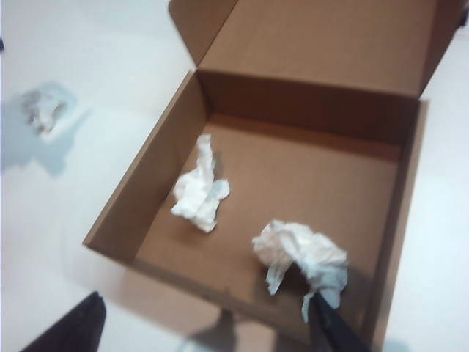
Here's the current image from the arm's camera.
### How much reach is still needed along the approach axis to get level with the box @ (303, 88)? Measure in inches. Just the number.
8.5

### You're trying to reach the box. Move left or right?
right

